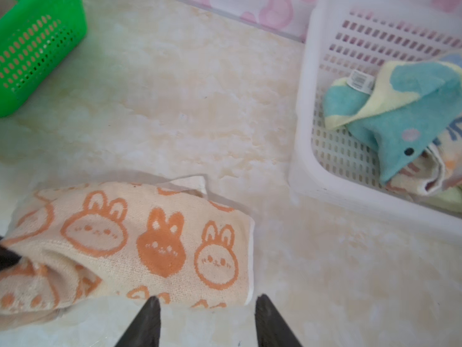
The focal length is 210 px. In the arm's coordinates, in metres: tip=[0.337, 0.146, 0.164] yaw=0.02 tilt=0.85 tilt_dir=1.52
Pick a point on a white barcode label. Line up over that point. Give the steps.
White barcode label: at (362, 81)
Going straight down, the gripper lands at: (194, 291)
Gap right in the picture ≈ 0.209 m
Gap up in the picture ≈ 0.228 m
Picture right, in the arm's axes = (cos(yaw), sin(yaw)) = (cos(0.02), sin(0.02)) = (1.000, 0.020)
Picture up, in the arm's axes = (-sin(yaw), cos(yaw)) = (-0.020, 1.000)
Move = gap right × picture right + gap up × picture up = 0.209 × (1.000, 0.020) + 0.228 × (-0.020, 1.000) = (0.204, 0.232) m
Target = tip + move = (0.337, 0.146) + (0.204, 0.232) = (0.541, 0.378) m
Distance to move = √(0.204² + 0.232²) = 0.309 m
Lined up to begin with (within 0.02 m)? 0.309 ≥ 0.02, so no
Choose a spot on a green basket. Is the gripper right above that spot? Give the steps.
Green basket: at (4, 66)
Going straight down, the gripper lands at: (194, 291)
Gap right in the picture ≈ -0.209 m
Gap up in the picture ≈ 0.210 m
Picture right, in the arm's axes = (cos(yaw), sin(yaw)) = (cos(0.02), sin(0.02)) = (1.000, 0.020)
Picture up, in the arm's axes = (-sin(yaw), cos(yaw)) = (-0.020, 1.000)
Move = gap right × picture right + gap up × picture up = -0.209 × (1.000, 0.020) + 0.210 × (-0.020, 1.000) = (-0.213, 0.206) m
Target = tip + move = (0.337, 0.146) + (-0.213, 0.206) = (0.124, 0.352) m
Distance to move = √((-0.213)² + 0.206²) = 0.296 m
Lined up (within 0.02 m)? 0.296 ≥ 0.02, so no
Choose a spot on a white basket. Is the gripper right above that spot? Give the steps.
White basket: at (362, 32)
Going straight down, the gripper lands at: (194, 291)
Gap right in the picture ≈ 0.219 m
Gap up in the picture ≈ 0.298 m
Picture right, in the arm's axes = (cos(yaw), sin(yaw)) = (cos(0.02), sin(0.02)) = (1.000, 0.020)
Picture up, in the arm's axes = (-sin(yaw), cos(yaw)) = (-0.020, 1.000)
Move = gap right × picture right + gap up × picture up = 0.219 × (1.000, 0.020) + 0.298 × (-0.020, 1.000) = (0.213, 0.302) m
Target = tip + move = (0.337, 0.146) + (0.213, 0.302) = (0.550, 0.448) m
Distance to move = √(0.213² + 0.302²) = 0.370 m
Lined up (within 0.02 m)? 0.370 ≥ 0.02, so no
